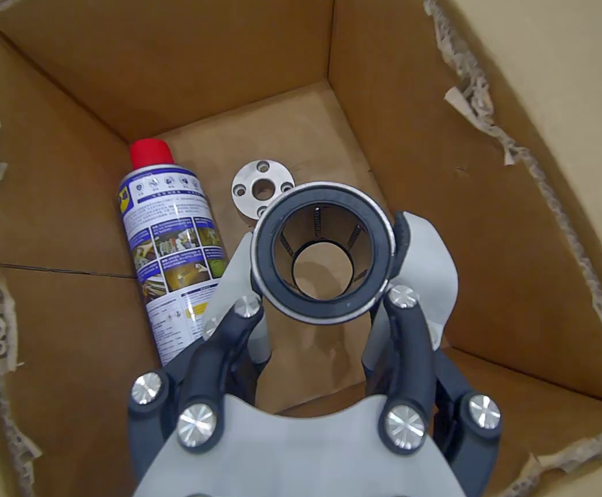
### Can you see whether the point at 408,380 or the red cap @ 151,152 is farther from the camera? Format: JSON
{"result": "red cap @ 151,152"}

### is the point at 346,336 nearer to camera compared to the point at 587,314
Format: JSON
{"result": false}

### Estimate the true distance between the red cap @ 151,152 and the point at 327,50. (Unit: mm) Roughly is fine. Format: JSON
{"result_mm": 175}

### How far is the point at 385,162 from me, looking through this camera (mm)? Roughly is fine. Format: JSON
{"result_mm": 225}

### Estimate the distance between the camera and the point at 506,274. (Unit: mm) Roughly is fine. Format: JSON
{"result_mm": 134}

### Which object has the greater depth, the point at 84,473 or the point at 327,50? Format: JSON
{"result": "point at 327,50"}

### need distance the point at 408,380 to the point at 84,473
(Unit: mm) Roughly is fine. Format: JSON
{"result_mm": 147}

